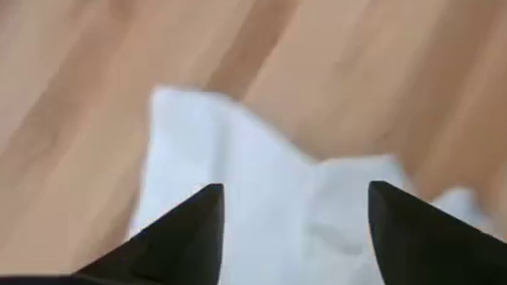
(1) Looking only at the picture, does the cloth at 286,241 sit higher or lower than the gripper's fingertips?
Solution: lower
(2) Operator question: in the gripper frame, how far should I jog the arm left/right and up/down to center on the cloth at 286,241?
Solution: right by 0.3 cm; down by 8.7 cm
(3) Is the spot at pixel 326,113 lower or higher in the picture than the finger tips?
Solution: higher
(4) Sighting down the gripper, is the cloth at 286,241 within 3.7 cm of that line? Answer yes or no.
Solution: no
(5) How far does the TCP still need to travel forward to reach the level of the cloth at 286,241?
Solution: 10.7 cm
